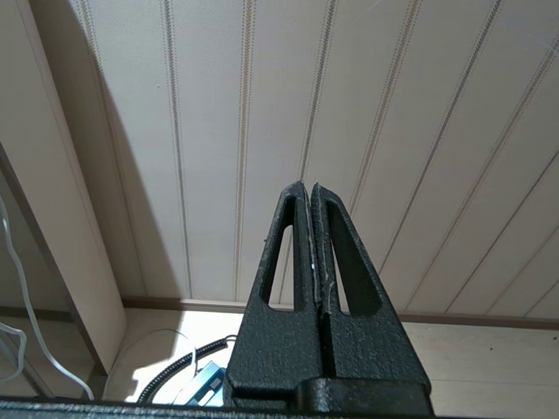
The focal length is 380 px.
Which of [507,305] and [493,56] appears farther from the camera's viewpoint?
[507,305]

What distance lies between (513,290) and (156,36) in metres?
1.005

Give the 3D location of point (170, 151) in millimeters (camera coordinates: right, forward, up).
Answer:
(-212, 725, 112)

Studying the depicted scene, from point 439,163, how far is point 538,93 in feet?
0.620

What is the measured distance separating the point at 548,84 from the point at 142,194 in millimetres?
767

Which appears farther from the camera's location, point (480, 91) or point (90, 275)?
point (90, 275)

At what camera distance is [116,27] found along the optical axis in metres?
0.577

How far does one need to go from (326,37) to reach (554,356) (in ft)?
3.437

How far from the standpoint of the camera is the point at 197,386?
843 mm

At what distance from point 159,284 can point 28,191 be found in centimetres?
51.3

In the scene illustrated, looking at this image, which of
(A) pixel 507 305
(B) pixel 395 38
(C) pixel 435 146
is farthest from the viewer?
(A) pixel 507 305

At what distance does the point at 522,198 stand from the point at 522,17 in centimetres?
36.5

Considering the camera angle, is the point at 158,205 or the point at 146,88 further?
the point at 158,205

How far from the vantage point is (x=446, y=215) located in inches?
31.73

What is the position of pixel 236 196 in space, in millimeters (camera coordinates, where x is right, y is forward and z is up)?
(-92, 796, 26)

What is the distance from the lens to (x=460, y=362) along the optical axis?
3.265 feet

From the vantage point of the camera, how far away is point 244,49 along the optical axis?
595 millimetres

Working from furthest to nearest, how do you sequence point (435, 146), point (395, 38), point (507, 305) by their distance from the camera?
1. point (507, 305)
2. point (435, 146)
3. point (395, 38)

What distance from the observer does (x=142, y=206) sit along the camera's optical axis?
817 mm

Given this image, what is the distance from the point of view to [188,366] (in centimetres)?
95.2

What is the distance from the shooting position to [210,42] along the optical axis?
0.591 m

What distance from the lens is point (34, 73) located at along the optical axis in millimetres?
544

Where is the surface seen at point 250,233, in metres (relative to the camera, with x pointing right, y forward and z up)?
(-0.067, 0.866, -0.056)
